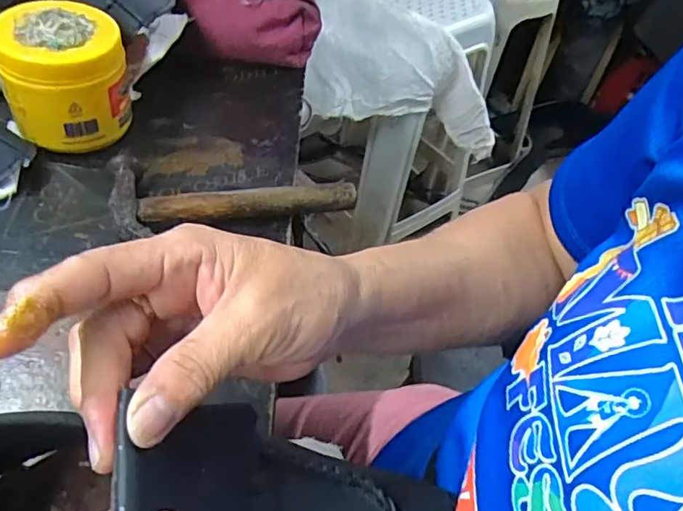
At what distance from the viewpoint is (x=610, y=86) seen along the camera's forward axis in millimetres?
1739

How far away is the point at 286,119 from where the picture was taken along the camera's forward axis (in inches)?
21.09

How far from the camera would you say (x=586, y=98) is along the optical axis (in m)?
1.747

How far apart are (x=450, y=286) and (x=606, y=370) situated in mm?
107

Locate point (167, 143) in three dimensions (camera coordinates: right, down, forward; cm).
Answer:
(-15.3, -9.8, 48.9)

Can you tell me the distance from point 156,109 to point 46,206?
0.466 ft

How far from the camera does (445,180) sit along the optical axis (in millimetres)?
1520

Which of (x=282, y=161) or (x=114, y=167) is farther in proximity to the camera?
(x=282, y=161)

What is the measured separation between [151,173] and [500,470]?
1.154 ft

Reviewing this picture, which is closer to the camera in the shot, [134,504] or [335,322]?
[134,504]

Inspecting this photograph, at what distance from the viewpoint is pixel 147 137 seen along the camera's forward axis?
491 mm

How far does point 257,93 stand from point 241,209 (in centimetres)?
18.4

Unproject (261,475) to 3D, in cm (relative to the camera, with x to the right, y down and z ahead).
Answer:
(-3.6, 9.6, 25.1)

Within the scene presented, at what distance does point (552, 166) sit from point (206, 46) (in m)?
1.378

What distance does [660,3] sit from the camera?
1.248m

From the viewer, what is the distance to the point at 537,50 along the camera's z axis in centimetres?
145.7

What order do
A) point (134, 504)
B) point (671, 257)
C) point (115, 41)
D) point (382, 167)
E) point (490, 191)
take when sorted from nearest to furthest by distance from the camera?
point (134, 504), point (671, 257), point (115, 41), point (382, 167), point (490, 191)

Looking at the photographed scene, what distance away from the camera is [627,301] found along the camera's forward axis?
0.217 metres

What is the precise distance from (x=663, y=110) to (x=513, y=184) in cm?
146.9

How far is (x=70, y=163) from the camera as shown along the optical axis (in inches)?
17.99

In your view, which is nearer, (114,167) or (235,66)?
(114,167)

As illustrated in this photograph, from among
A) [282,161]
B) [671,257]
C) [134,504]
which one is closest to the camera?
[134,504]

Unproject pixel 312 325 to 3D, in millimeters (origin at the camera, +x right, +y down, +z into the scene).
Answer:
(-12, 28, 228)
